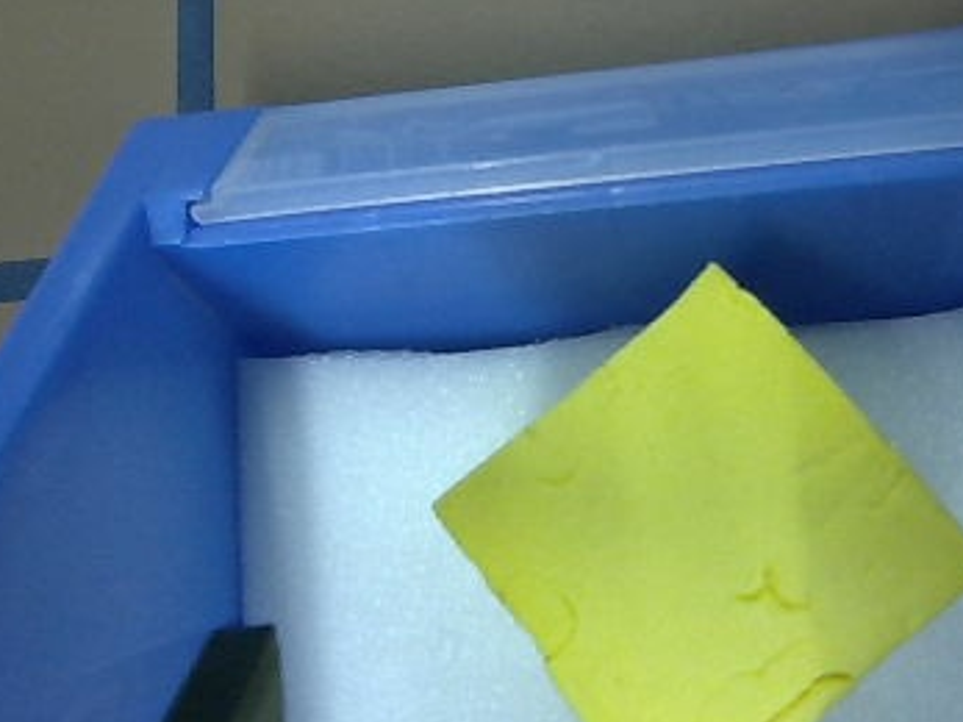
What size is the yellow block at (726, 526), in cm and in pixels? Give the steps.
Real size ≈ 6.0 cm
Endpoints: (552, 676), (859, 412)
Size in the image = √((859 - 552)² + (676 - 412)²) = 405 px
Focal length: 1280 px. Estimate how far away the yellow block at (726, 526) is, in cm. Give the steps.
Distance = focal length × real size / size in the image = 1280 × 6.0 / 405 = 19.0 cm
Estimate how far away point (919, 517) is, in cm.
18.8
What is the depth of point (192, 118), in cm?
26.3
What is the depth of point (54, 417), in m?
0.205
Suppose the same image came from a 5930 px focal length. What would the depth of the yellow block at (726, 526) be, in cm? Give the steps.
Distance = focal length × real size / size in the image = 5930 × 6.0 / 405 = 87.9 cm
